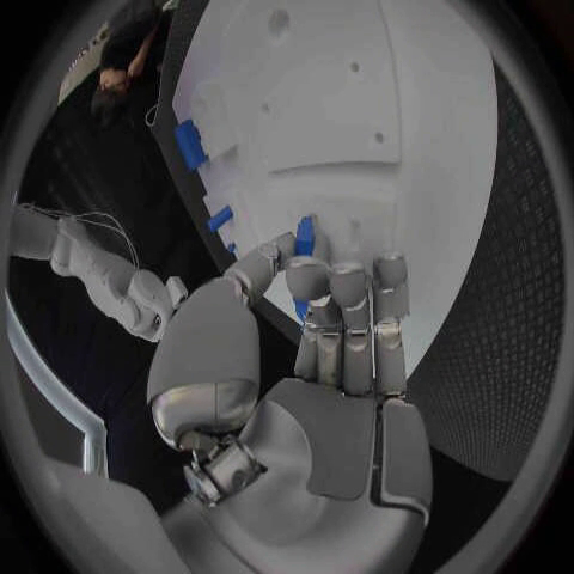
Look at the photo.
Operator: Point (420, 197) is less than 3 cm from camera, true? Yes or no?
Robot: No.
Operator: How far away does point (176, 294) sit from the point where this was shot, in centimeters? Round it. Use a full sentence.
Robot: Seen from the camera, point (176, 294) lies at a depth of 29 cm.
Operator: Which is the closer of the two, point (154, 212) or point (311, 183)? Use a full sentence.
Robot: Of point (311, 183) and point (154, 212), the one nearer the lens is point (311, 183).
Operator: What is the Euclidean distance between point (311, 183) and point (154, 212), in centimeters? Round it. Use a full sentence.
Robot: The distance of point (311, 183) from point (154, 212) is about 64 cm.
